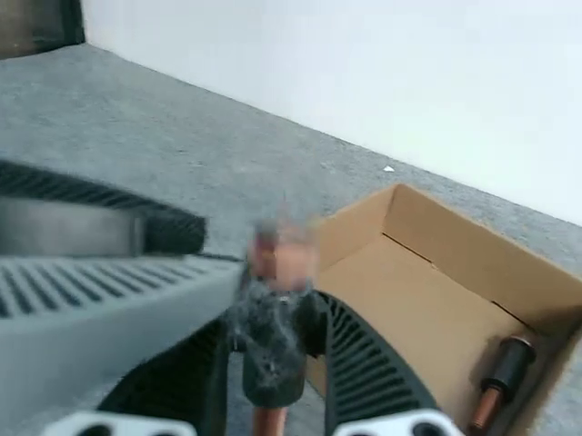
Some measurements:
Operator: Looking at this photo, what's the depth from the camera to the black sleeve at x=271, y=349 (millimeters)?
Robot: 105
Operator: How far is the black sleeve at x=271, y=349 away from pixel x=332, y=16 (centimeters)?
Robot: 41.8
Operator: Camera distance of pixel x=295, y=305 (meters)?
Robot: 0.106
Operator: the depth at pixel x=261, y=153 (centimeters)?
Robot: 44.9
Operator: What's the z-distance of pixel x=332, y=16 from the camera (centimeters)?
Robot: 43.8
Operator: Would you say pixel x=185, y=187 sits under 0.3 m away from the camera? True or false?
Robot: false
